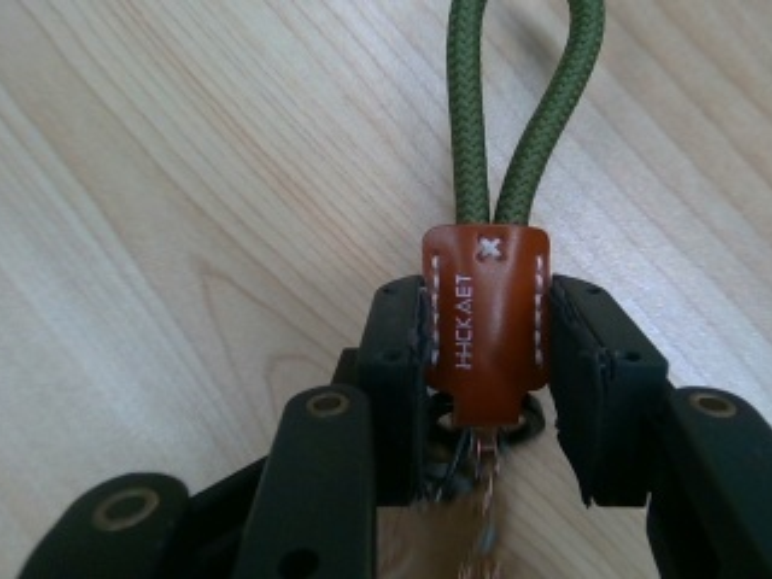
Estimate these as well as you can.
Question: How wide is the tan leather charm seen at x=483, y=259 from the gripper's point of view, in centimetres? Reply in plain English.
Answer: For the tan leather charm seen at x=483, y=259, the width is 1.9 centimeters.

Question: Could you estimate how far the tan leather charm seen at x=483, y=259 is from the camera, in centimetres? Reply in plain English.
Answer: The tan leather charm seen at x=483, y=259 is at a depth of 8.4 centimeters.

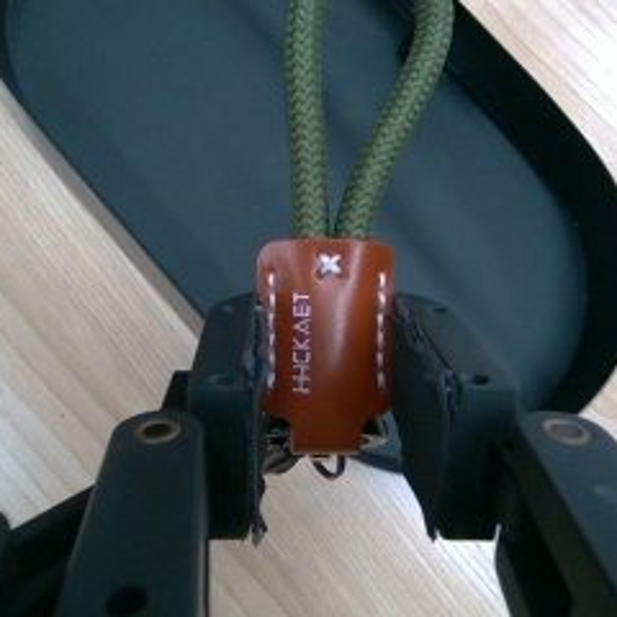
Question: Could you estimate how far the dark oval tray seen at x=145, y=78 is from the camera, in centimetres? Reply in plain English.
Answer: The dark oval tray seen at x=145, y=78 is at a depth of 23.6 centimeters.

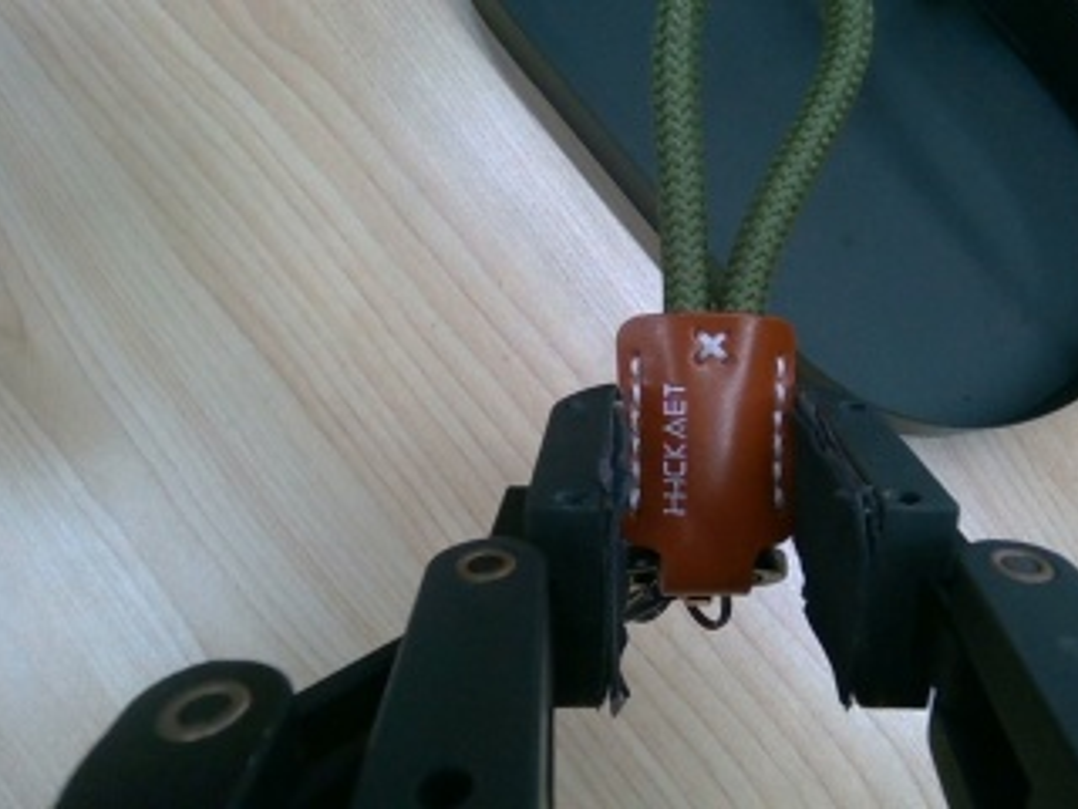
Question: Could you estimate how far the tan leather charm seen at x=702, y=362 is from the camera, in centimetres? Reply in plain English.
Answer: The tan leather charm seen at x=702, y=362 is at a depth of 8.4 centimeters.

